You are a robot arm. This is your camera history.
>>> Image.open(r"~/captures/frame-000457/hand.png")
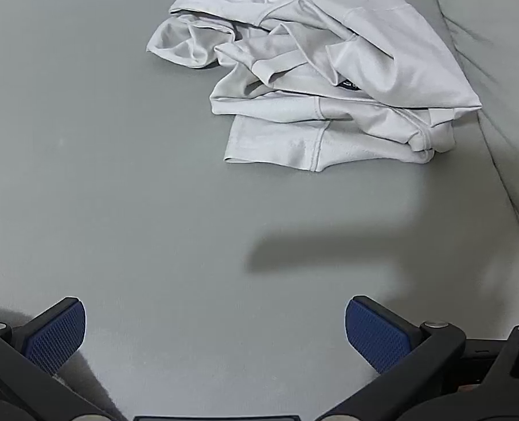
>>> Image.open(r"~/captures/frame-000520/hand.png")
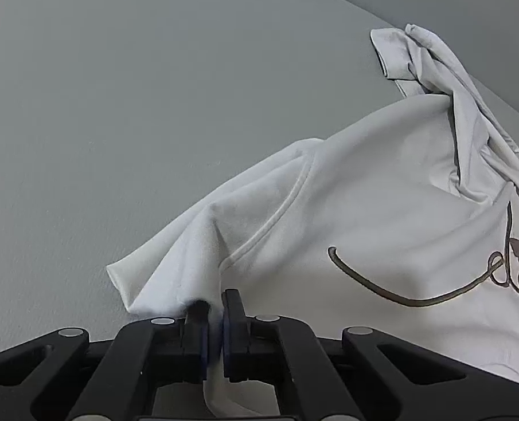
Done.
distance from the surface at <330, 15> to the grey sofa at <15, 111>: 34.9 centimeters
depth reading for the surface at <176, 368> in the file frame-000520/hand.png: 9.7 centimeters
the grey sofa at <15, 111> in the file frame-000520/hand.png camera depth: 20.7 centimeters
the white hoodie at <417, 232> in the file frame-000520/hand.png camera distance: 24.9 centimeters
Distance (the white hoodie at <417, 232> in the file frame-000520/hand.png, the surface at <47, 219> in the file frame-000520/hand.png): 20.7 centimeters
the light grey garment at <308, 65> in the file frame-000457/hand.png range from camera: 36.1 centimeters
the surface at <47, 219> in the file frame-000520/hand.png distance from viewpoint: 18.2 centimeters
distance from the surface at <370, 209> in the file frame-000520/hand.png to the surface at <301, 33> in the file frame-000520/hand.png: 21.3 centimeters
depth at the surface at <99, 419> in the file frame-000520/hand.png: 6.0 centimeters
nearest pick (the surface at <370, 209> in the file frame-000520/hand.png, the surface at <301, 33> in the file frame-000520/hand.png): the surface at <370, 209> in the file frame-000520/hand.png
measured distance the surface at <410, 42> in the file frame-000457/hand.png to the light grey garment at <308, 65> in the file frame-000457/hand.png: 9.5 centimeters
